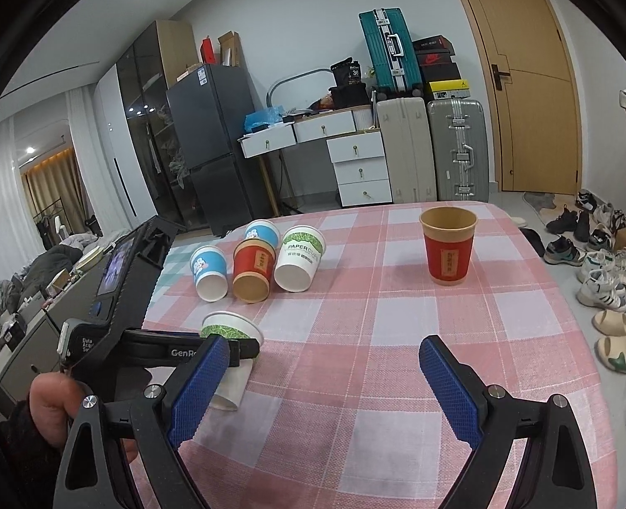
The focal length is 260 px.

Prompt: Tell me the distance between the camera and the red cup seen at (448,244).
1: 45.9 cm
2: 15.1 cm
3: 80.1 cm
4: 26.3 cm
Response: 4

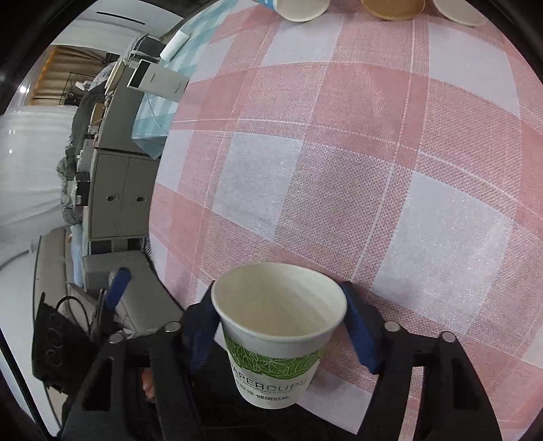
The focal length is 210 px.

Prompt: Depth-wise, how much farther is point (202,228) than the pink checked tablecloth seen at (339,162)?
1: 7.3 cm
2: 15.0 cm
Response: 1

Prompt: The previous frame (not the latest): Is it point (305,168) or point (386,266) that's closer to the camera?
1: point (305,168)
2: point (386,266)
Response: 2

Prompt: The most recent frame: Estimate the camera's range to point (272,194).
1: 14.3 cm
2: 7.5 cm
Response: 1

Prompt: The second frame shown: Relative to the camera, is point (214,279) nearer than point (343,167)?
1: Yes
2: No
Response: 2

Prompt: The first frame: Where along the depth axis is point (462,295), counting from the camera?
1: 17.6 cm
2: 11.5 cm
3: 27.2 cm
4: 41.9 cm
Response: 3

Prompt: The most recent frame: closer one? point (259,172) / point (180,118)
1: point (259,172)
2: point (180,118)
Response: 1

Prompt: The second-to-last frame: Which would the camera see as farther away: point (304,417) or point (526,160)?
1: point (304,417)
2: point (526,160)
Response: 2

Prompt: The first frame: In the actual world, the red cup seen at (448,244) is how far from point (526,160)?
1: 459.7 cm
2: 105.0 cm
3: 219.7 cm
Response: 3

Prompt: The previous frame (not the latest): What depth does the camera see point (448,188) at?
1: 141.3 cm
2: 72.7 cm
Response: 1

